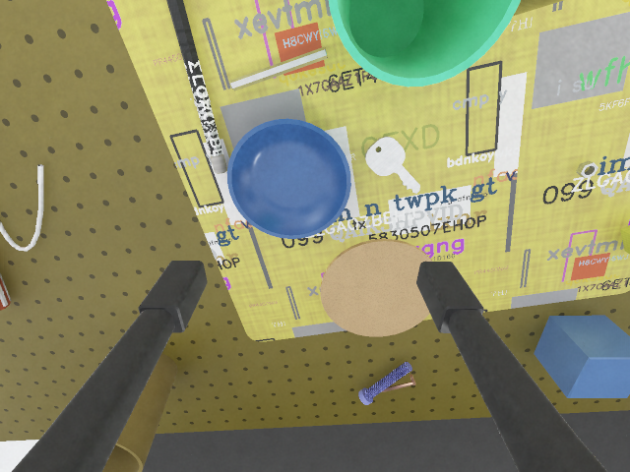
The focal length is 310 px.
depth of the coaster at pixel <375, 288>
A: 26.5cm B: 6.0cm C: 2.9cm D: 12.6cm
Answer: A
Distance of the nut at pixel <590, 171> from the lens?
A: 12.4cm B: 21.5cm
Answer: B
The cup at pixel <419, 35> is how far from the camera?
A: 8.2cm B: 17.5cm C: 12.0cm
Answer: B
What's the extra depth of the bolt at pixel <384, 383> beyond the bowl at pixel <288, 178>?
A: 9.2cm B: 14.1cm C: 21.6cm
Answer: A
how far away is the pencil at pixel <197, 84> from the camera in this shot
A: 19.1cm B: 10.0cm
Answer: A
depth from camera for the key at pixel <390, 161>
A: 47.8cm B: 14.4cm C: 21.5cm D: 32.0cm
Answer: C
Please compare the spot at <568, 353> and the spot at <417, 175> and say which is nearer to the camera.
A: the spot at <417, 175> B: the spot at <568, 353>
Answer: A
Compare the spot at <520, 179> with the spot at <67, 343>: which one is closer to the camera?
A: the spot at <520, 179> B: the spot at <67, 343>
Answer: A
